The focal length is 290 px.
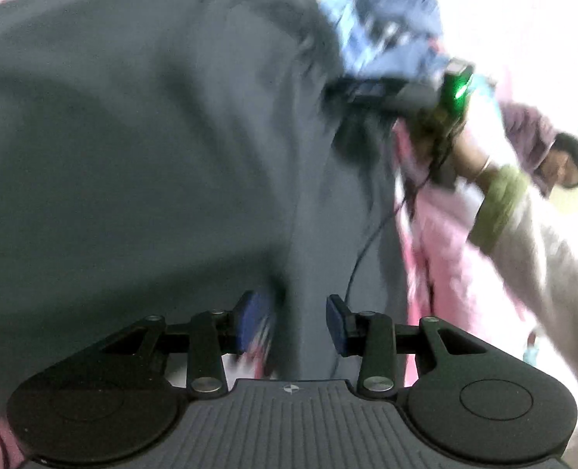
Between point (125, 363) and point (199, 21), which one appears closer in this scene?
point (125, 363)

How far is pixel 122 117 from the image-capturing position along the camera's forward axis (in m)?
0.139

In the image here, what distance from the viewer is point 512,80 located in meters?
1.000

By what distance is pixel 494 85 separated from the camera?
1.040 m

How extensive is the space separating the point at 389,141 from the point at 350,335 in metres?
0.480

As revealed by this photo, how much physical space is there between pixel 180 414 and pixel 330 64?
1.334 ft

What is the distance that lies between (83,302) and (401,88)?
1.204 ft

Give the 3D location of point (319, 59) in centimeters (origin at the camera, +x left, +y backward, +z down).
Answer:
(-3.8, -32.4, -22.4)

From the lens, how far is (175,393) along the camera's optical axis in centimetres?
5.7

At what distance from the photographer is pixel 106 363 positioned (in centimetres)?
6.2

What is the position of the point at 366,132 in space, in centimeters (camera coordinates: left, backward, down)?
(-11.7, -41.3, -15.5)

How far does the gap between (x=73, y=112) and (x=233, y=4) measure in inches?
7.71

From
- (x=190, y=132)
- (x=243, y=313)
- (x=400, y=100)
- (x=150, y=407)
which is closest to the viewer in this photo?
(x=150, y=407)

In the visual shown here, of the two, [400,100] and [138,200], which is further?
[400,100]

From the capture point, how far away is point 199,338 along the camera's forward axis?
0.082m

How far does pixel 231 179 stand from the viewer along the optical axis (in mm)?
204

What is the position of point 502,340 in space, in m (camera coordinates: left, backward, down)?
(-0.426, -0.438, 0.214)

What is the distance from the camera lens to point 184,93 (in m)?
0.177

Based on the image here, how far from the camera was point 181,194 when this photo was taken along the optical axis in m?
0.170

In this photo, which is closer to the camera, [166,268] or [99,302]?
[99,302]

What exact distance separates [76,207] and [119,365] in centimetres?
9.6

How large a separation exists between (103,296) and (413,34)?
0.646 meters

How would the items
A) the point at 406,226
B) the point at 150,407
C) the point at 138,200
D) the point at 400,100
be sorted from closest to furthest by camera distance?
the point at 150,407
the point at 138,200
the point at 400,100
the point at 406,226
